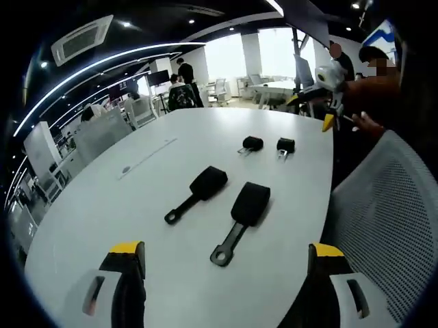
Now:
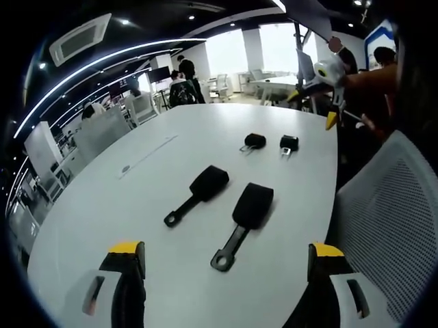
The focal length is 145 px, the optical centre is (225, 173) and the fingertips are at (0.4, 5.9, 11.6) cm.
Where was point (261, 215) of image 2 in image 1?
[258, 213]
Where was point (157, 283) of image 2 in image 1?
[157, 279]
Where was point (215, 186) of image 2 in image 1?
[214, 185]
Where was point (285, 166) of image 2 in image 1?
[281, 167]
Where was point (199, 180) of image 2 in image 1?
[198, 180]
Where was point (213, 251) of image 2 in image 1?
[213, 246]
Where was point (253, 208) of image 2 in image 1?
[251, 206]
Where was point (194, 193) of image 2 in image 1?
[193, 192]
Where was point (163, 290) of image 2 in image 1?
[162, 286]
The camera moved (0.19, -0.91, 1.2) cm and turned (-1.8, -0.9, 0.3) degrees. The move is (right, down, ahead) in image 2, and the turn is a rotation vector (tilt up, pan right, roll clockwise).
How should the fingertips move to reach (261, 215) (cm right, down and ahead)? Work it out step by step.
Match in image 1: (258, 213)
Lens distortion: small
Without the rotation = (258, 213) rotated by (1.8, 0.9, -0.3) degrees = (260, 208)
Parallax in y = 208 − 215 = -7 px, too small to triangulate
Depth by eye ≈ 21.4 cm
Right of the camera ≈ 5.6 cm
Down from the camera ≈ 6.6 cm
From the fingertips = (right, down, depth) − fingertips = (5.6, 6.6, 21.4) − (0.4, 5.9, 11.6) = (5.2, 0.7, 9.8) cm
Between the fingers? no
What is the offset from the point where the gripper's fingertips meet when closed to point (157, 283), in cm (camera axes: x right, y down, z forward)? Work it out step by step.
Match in image 1: (157, 279)
Lens distortion: too large to triangulate
Depth by eye ≈ 16.3 cm
Right of the camera ≈ -10.8 cm
Down from the camera ≈ 17.6 cm
From the fingertips = (right, down, depth) − fingertips = (-10.8, 17.6, 16.3) − (0.4, 5.9, 11.6) = (-11.2, 11.7, 4.7) cm
Between the fingers? no
